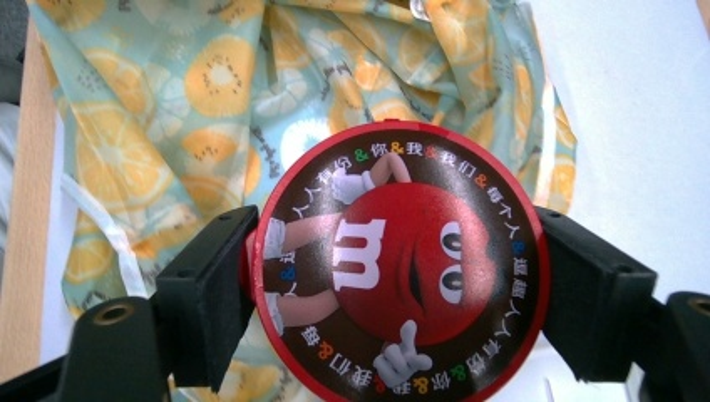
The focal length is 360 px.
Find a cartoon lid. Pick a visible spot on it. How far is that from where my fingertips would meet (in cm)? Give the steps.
Where the fingertips would meet: at (382, 229), depth ≈ 11.2 cm
Cartoon lid: at (401, 267), depth ≈ 7.7 cm
Forward = object depth - fingertip depth = 7.7 - 11.2 = -3.5 cm
Right of the fingertips ≈ 0.1 cm
Down from the fingertips ≈ 0.6 cm
Total distance = sqrt(forward^2 + right^2 + down^2) = sqrt((-3.5)^2 + 0.1^2 + 0.6^2) = 3.6 cm
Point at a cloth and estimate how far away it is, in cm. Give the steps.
Pixel: (203, 87)
Opposite edges: (65, 156), (556, 98)
Size in the image = sqrt((556 - 65)^2 + (156 - 98)^2) = 494 px
Real size ≈ 26.5 cm
Distance from the camera = focal length * real size / size in the image = 360 * 26.5 / 494 = 19.3 cm
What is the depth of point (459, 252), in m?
0.08
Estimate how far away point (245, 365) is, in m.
0.16
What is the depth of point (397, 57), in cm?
23.1
